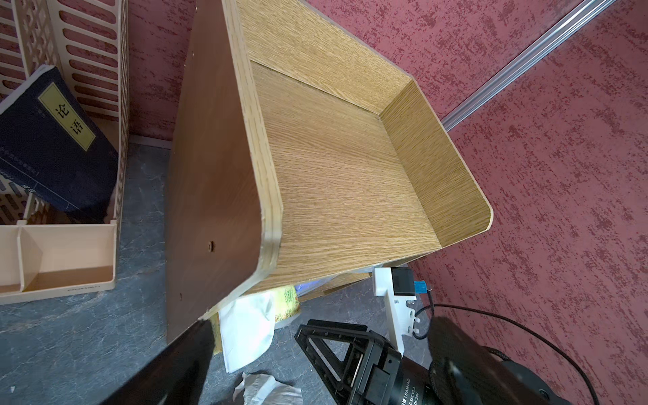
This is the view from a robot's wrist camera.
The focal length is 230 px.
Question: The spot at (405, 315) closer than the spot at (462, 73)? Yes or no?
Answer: Yes.

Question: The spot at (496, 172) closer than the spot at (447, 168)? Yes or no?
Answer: No.

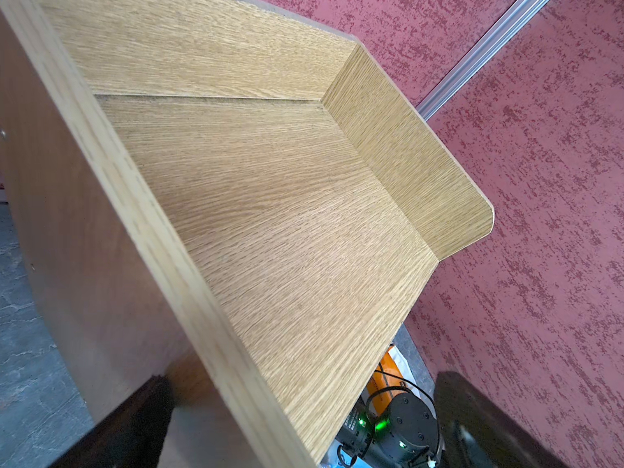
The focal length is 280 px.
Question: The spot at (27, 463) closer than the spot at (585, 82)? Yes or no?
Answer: Yes.

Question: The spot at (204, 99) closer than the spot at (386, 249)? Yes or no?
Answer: Yes.

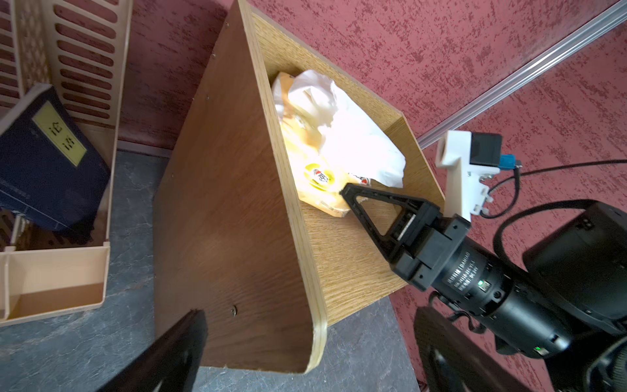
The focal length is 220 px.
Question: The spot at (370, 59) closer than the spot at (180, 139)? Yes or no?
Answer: No.

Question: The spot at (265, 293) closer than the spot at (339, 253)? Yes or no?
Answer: Yes.

